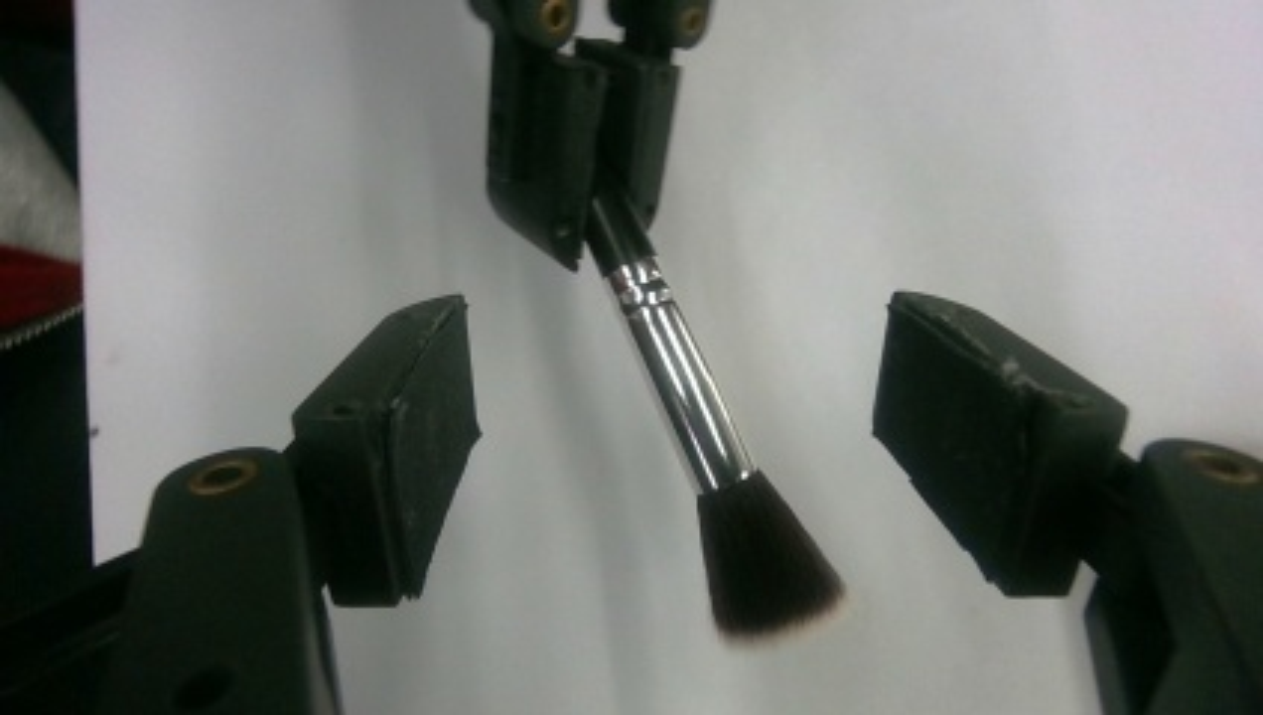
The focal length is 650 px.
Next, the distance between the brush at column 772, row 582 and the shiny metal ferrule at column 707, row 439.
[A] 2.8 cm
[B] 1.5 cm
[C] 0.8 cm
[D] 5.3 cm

[A] 2.8 cm

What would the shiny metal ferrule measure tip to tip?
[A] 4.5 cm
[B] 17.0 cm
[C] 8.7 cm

[A] 4.5 cm

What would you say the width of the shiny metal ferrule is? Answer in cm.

1.0 cm

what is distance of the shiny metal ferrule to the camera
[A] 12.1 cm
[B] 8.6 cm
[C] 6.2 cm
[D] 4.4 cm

[A] 12.1 cm

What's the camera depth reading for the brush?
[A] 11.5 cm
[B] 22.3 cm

[A] 11.5 cm

